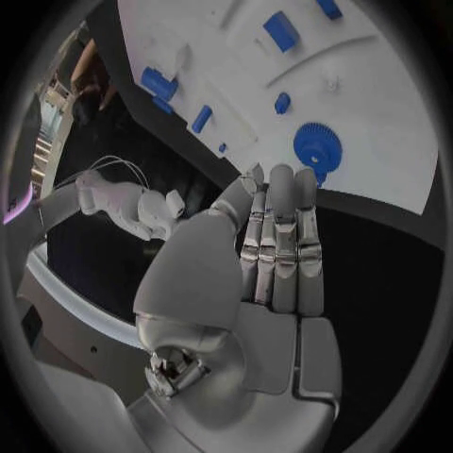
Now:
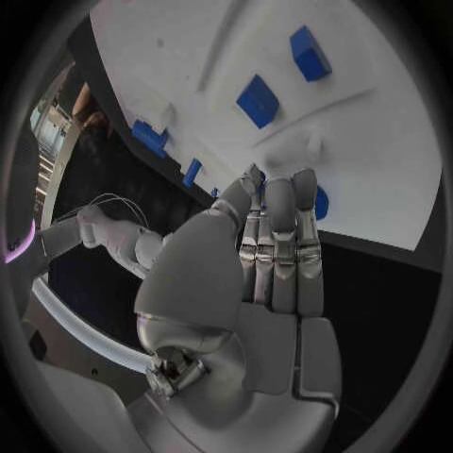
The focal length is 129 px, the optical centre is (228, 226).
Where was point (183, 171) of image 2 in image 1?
[190, 123]
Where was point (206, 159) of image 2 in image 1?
[217, 105]
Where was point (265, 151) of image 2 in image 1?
[281, 89]
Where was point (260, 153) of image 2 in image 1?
[276, 91]
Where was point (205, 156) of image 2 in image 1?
[216, 101]
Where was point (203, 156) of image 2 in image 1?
[214, 102]
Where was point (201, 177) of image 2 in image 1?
[209, 129]
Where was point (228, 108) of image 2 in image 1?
[249, 42]
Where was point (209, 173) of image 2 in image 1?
[219, 123]
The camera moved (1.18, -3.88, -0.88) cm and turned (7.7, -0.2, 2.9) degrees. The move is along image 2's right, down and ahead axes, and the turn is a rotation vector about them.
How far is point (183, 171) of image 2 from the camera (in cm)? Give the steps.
Match in image 1: (190, 123)
Lens distortion: too large to triangulate
Estimated depth: about 28.7 cm
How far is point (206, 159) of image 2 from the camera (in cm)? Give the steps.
Match in image 1: (217, 105)
Lens distortion: too large to triangulate
Estimated depth: about 18.0 cm
